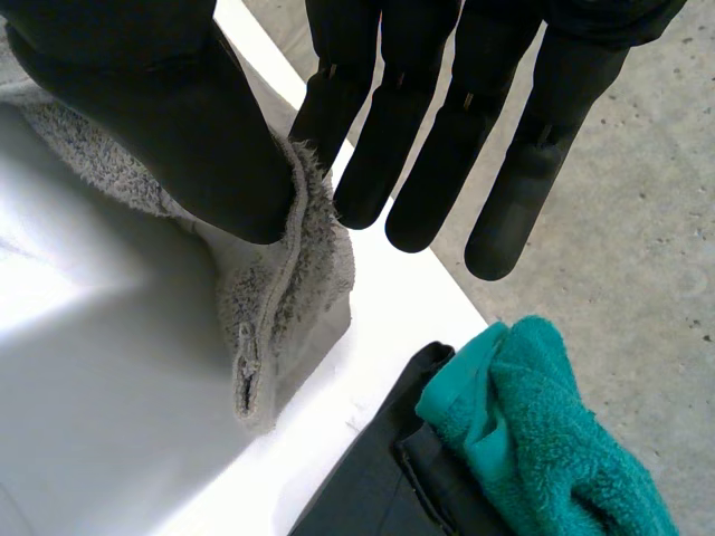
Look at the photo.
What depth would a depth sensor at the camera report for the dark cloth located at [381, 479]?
about 23.2 centimeters

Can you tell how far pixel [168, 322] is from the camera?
about 20.4 centimeters

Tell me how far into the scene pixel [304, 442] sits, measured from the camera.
about 22.9 centimeters

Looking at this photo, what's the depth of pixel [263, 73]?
about 51.8 centimeters

